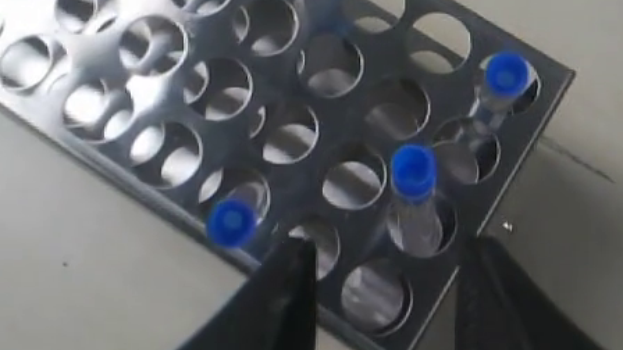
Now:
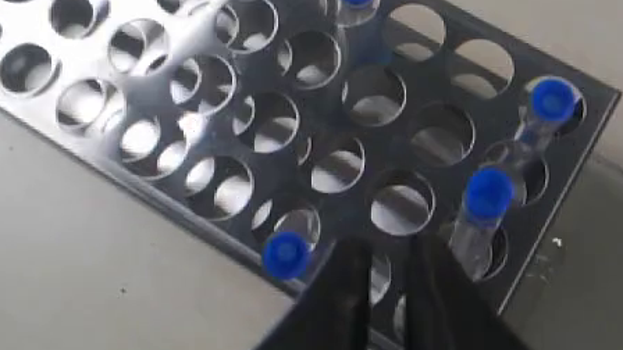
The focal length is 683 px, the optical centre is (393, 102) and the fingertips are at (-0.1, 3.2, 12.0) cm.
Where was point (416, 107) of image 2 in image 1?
[373, 79]
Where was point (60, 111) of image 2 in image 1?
[3, 73]
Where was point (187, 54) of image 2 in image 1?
[138, 15]
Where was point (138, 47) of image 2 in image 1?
[88, 11]
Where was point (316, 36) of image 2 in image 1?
[274, 6]
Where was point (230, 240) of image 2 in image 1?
[175, 209]
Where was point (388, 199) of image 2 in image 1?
[340, 174]
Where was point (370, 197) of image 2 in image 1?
[322, 173]
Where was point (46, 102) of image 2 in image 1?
out of view
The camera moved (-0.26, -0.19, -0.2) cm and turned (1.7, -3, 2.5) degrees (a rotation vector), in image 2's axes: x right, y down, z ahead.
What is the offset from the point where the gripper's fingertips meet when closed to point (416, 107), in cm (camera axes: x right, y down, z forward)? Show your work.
Same point in image 1: (373, 79)
Lens distortion: small
Without the rotation = (373, 79) rotated by (-1.7, 3, -2.5) degrees = (408, 99)
Disparity in x = 408 - 416 = -8 px, too small to triangulate
Depth by eye ≈ 22.1 cm
Right of the camera = (x - centre x) * depth / focal length = (416 - 393) * 22.1 / 683 = 0.7 cm
Down from the camera = (y - centre y) * depth / focal length = (107 - 102) * 22.1 / 683 = 0.2 cm
Offset = (right, down, depth) - fingertips = (0.7, 0.2, 22.1) - (-0.1, 3.2, 12.0) = (0.8, -3.0, 10.1) cm
Would the fingertips close on that exact spot? no
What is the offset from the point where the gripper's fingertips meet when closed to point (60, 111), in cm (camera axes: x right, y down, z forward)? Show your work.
Same point in image 1: (3, 73)
Lens distortion: small, but the point shifts too little to triangulate reliably
Depth by eye ≈ 22.8 cm
Right of the camera = (x - centre x) * depth / focal length = (60 - 393) * 22.8 / 683 = -11.1 cm
Down from the camera = (y - centre y) * depth / focal length = (111 - 102) * 22.8 / 683 = 0.3 cm
Offset = (right, down, depth) - fingertips = (-11.1, 0.3, 22.8) - (-0.1, 3.2, 12.0) = (-11.0, -2.9, 10.8) cm
Would the fingertips close on that exact spot? no
